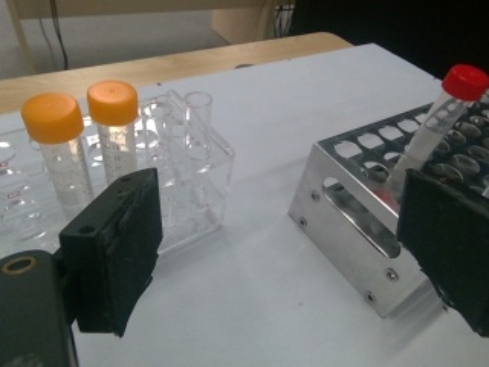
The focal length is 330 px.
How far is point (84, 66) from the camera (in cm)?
170.8
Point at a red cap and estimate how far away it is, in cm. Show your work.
Pixel: (465, 84)
Edges: (448, 74), (484, 92)
Size in the image = √((484 - 448)² + (92 - 74)²) = 40 px
Actual size ≈ 2.0 cm
Depth = focal length × actual size / size in the image = 330 × 2.0 / 40 = 16.5 cm
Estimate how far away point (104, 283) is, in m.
0.064
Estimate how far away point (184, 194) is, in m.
0.200
